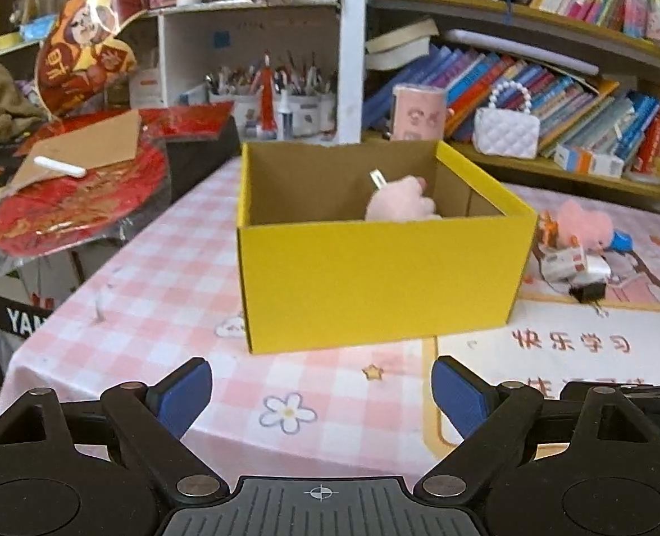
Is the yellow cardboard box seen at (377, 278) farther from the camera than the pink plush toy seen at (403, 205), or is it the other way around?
The pink plush toy.
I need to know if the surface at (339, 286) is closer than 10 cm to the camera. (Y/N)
N.
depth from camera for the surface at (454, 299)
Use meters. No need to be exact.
0.33 m.
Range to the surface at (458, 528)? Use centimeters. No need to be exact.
5 cm.
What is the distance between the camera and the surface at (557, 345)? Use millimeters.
345 mm.
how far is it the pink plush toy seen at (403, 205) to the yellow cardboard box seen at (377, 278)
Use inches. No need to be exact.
6 in.
